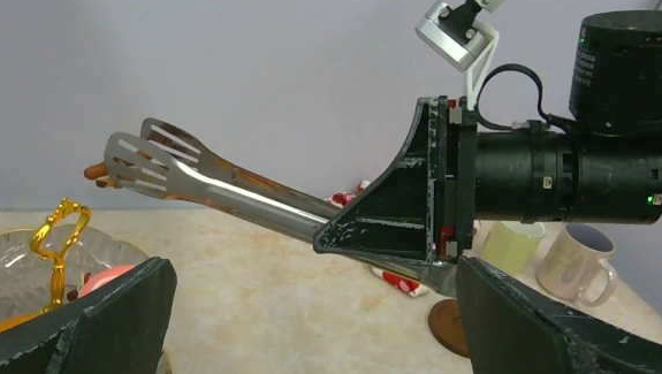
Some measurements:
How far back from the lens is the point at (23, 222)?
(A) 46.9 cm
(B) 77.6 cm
B
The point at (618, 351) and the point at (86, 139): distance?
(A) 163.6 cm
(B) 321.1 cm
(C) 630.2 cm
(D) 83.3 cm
D
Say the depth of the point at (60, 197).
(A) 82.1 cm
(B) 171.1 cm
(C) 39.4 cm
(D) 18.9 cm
A
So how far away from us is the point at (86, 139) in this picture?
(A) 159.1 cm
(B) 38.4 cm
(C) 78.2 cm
C
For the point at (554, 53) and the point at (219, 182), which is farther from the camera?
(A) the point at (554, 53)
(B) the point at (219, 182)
A
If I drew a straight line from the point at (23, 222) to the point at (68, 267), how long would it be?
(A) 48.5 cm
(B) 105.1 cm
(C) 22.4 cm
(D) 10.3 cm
A
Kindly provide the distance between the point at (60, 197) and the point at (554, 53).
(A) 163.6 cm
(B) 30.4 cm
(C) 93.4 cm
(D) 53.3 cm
C
